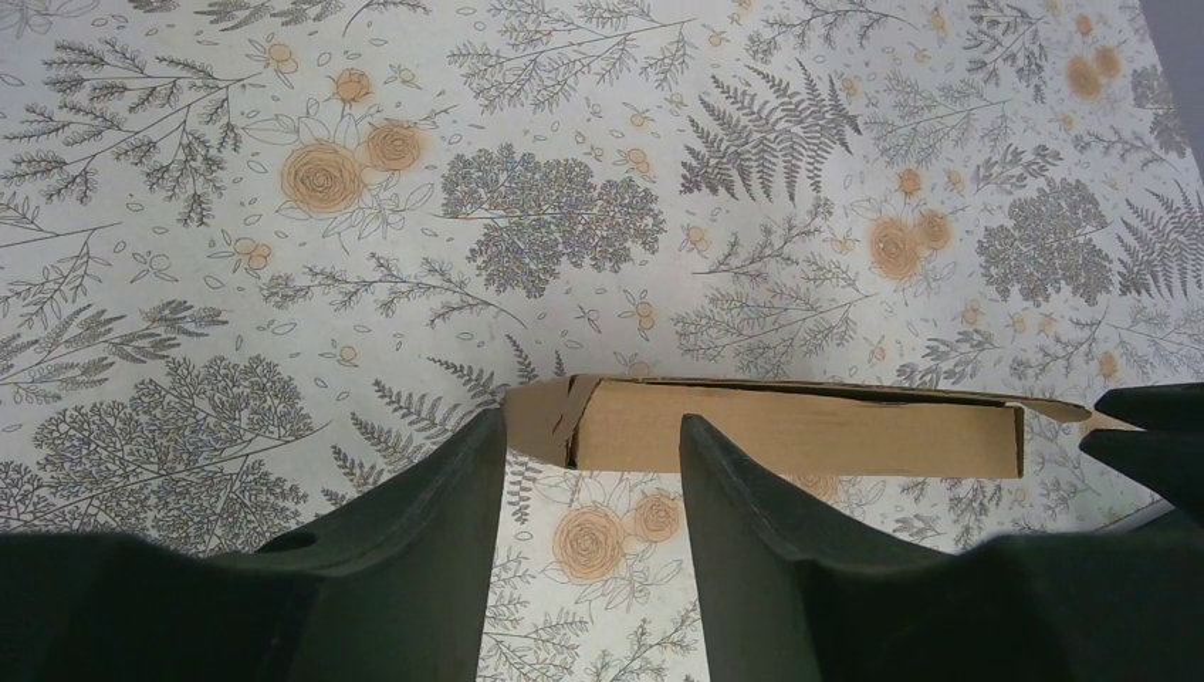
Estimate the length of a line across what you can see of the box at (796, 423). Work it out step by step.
Physical size ≈ 3.4 cm
Edge pixels: (795, 473), (797, 380)
Apparent size = sqrt((797 - 795)^2 + (473 - 380)^2) = 93 px
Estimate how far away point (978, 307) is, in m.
0.442
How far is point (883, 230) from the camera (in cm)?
42.6
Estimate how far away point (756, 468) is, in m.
0.106
